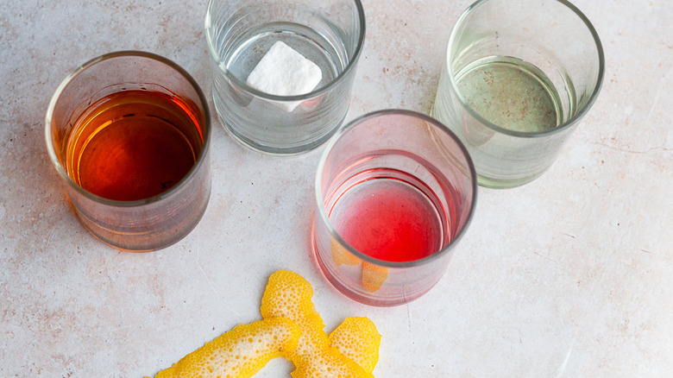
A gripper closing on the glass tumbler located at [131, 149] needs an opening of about 78 mm.
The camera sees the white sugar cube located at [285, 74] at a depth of 595 mm.
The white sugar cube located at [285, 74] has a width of 32 mm.
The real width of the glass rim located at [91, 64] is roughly 76 mm.
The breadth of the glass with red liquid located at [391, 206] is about 78 mm.
